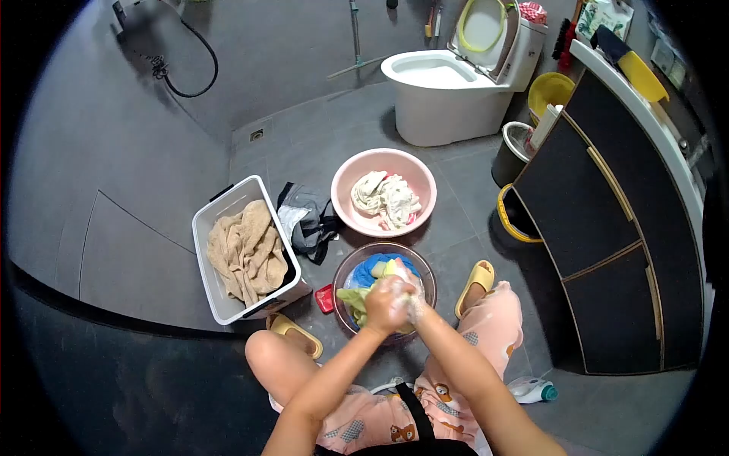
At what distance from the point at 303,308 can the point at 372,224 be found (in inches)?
16.94

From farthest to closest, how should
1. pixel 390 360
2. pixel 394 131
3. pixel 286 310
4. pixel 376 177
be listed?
1. pixel 394 131
2. pixel 376 177
3. pixel 286 310
4. pixel 390 360

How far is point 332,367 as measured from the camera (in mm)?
349

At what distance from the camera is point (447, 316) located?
2.599ft

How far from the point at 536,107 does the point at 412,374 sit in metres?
1.292

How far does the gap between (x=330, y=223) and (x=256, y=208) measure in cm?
30.8

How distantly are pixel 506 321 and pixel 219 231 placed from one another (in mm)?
870

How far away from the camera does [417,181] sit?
923 millimetres

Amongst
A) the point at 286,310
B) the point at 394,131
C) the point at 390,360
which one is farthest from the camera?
the point at 394,131

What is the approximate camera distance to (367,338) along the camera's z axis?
37.9 cm

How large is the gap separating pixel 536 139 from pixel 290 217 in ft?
3.070

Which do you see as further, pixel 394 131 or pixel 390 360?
pixel 394 131

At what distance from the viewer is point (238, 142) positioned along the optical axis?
4.135 feet

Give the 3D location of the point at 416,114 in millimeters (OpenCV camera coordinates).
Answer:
(278, -620, 1131)

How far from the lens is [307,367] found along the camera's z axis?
368 millimetres

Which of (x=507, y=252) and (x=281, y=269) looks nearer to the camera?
(x=281, y=269)

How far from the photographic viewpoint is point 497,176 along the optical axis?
97.9 centimetres

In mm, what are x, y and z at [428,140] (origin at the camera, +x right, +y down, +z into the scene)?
(364, -505, 1220)

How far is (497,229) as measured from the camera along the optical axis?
0.927 meters

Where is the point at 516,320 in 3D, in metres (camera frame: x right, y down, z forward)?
(0.287, 0.172, 0.349)

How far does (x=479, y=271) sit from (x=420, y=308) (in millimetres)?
515

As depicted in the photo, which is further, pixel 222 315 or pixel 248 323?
pixel 222 315

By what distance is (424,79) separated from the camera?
80.3 centimetres
